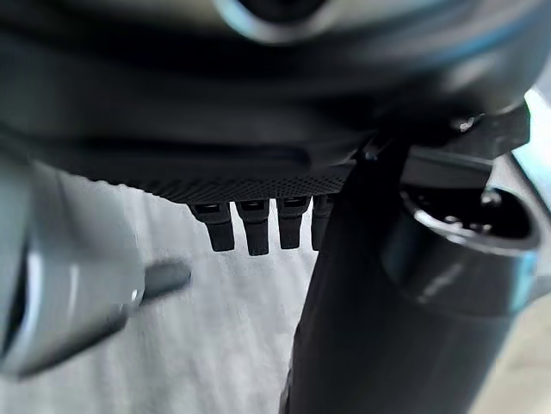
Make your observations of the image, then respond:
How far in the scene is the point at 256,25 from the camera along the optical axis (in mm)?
45

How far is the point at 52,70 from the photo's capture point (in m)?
0.049

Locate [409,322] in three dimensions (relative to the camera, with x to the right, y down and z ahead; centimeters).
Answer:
(2.8, 2.4, 6.0)

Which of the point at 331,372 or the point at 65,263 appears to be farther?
the point at 65,263

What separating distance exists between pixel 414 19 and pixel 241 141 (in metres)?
0.040

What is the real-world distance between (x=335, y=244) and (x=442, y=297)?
28 millimetres

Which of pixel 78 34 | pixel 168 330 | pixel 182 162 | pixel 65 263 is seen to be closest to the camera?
pixel 78 34

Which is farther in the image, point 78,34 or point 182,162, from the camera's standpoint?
point 182,162

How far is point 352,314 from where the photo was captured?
69mm

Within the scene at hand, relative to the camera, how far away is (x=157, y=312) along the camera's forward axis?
548mm

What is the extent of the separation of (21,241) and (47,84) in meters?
0.109

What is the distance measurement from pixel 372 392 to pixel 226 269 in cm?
59.3

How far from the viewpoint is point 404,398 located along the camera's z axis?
6.7 cm

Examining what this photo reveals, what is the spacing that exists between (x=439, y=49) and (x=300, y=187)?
0.159 ft

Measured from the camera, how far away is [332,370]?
0.078 meters

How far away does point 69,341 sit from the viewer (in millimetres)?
155

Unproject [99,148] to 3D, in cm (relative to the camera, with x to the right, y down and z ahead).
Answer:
(-4.5, -1.6, 6.2)

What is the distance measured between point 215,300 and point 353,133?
0.604 metres

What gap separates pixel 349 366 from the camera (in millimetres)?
73

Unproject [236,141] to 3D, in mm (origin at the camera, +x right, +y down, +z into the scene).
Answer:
(-12, -18, 62)

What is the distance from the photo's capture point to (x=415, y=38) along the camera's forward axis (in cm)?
4.6

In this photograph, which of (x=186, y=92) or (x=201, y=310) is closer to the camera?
(x=186, y=92)

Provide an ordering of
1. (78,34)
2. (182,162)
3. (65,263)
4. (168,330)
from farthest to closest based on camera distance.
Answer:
(168,330)
(65,263)
(182,162)
(78,34)
